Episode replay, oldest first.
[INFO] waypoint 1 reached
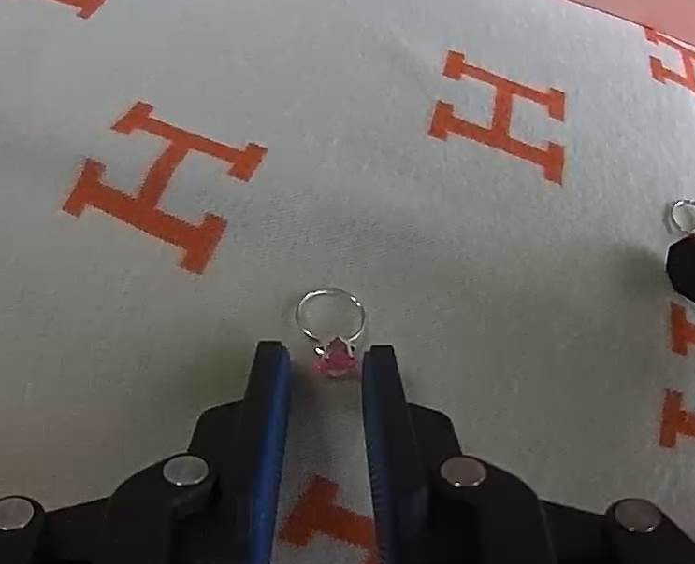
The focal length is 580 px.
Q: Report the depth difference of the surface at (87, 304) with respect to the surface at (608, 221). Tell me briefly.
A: That's about -32 mm.
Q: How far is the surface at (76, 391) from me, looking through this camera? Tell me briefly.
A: Close to 123 mm.
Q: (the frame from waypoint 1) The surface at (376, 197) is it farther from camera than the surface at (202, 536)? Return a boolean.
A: True
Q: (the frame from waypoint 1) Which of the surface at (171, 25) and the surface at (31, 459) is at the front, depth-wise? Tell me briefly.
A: The surface at (31, 459), by the look of it.
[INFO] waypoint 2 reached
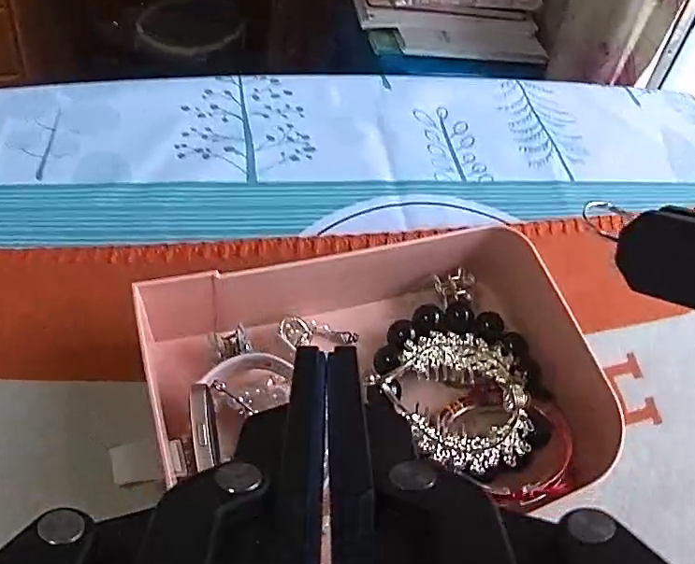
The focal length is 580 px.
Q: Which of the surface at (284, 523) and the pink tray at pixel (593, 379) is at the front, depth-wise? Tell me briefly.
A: The surface at (284, 523) is closer.
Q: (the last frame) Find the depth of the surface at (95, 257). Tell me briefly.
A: Roughly 274 mm.
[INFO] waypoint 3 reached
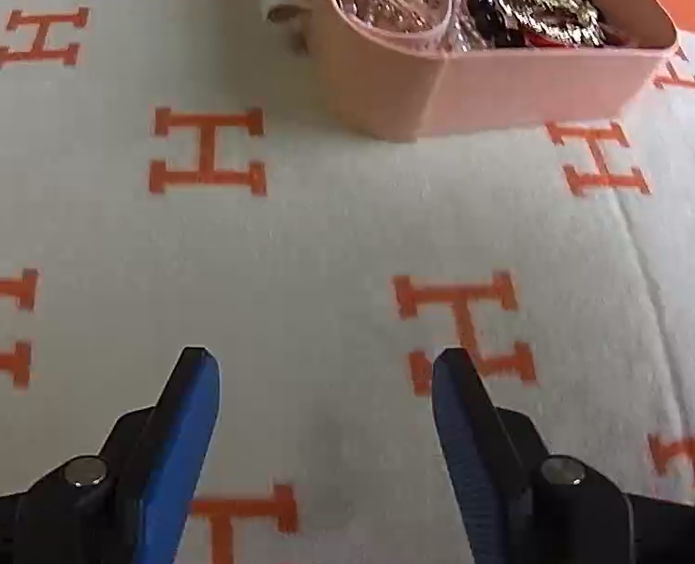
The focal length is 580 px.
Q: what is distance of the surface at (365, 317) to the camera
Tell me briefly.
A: It's roughly 197 mm from the lens.
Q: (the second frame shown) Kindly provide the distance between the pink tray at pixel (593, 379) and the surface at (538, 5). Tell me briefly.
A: Approximately 689 mm.
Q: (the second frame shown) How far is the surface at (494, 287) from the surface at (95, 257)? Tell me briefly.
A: About 201 mm apart.
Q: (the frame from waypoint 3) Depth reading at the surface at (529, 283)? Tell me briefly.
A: It's about 211 mm away.
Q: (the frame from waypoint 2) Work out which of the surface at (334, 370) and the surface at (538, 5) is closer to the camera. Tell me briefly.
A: The surface at (334, 370) is nearer the lens.
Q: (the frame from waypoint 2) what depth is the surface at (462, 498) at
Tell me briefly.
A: It's roughly 81 mm from the lens.
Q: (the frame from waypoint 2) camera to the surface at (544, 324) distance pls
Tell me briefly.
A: Looks like 255 mm.
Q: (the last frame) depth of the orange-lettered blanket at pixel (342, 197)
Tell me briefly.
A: Maybe 216 mm.
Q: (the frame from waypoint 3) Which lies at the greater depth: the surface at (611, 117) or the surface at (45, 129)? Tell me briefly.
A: I think the surface at (611, 117).
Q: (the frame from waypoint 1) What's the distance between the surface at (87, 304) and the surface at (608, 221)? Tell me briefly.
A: roughly 150 mm
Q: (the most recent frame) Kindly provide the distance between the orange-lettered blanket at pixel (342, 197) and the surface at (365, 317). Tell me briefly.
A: 49 mm
